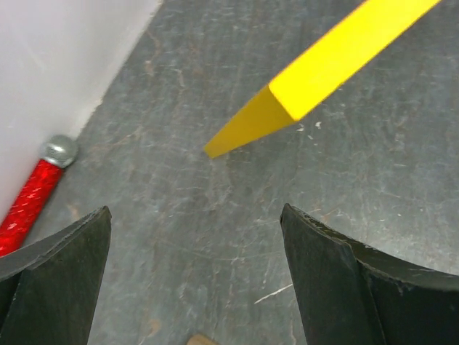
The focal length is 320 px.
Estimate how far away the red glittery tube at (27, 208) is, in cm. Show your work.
Actual size ≈ 3.8 cm
Opposite edges: (14, 201), (38, 214)
Size in the image = √((38 − 14)² + (214 − 201)²) = 27 px
Distance from the camera = focal length × actual size / size in the image = 320 × 3.8 / 27 = 45.0 cm
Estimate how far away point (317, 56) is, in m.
0.126
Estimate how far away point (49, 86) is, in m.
0.467
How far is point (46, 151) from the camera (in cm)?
47.1
